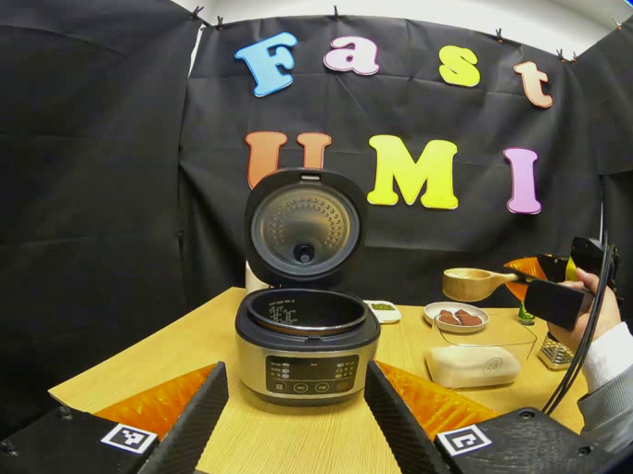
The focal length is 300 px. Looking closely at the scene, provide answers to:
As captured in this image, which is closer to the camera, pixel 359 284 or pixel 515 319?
pixel 515 319

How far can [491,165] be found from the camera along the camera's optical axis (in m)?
0.952

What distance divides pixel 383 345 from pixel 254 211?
429 mm

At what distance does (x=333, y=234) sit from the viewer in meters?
0.523

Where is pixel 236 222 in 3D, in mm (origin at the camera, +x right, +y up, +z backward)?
(-281, 58, -1017)

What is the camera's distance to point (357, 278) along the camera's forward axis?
1046mm

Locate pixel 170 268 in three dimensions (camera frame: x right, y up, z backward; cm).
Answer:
(-53.6, -12.8, -98.4)

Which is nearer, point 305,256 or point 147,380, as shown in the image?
point 147,380

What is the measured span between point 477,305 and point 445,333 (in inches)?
17.89

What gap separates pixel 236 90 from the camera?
3.252 ft

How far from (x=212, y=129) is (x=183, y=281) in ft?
2.202

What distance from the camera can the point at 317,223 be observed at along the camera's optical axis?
51.3cm

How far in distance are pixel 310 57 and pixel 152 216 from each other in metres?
0.904

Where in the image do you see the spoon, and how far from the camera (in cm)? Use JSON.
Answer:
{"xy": [471, 283], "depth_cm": 35.4}

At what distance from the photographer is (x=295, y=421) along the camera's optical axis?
1.093ft

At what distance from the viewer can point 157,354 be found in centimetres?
45.7

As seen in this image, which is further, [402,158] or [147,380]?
[402,158]

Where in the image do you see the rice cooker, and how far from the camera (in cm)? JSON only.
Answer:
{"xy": [309, 348], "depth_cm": 33.8}

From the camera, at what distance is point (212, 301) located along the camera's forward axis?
0.795 metres
